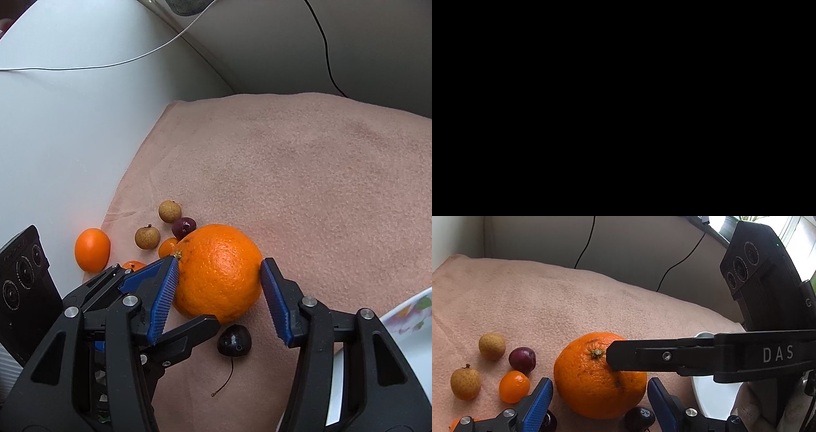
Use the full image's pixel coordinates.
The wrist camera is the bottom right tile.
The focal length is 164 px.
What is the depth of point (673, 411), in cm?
7.4
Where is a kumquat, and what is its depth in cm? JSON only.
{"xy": [514, 386], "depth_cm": 10.9}
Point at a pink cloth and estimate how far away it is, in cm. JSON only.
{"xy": [550, 304], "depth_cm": 18.9}
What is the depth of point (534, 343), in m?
0.154
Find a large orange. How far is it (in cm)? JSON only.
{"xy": [601, 377], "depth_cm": 9.9}
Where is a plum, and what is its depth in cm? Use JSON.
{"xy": [522, 357], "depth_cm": 12.6}
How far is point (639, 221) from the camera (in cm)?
29.3
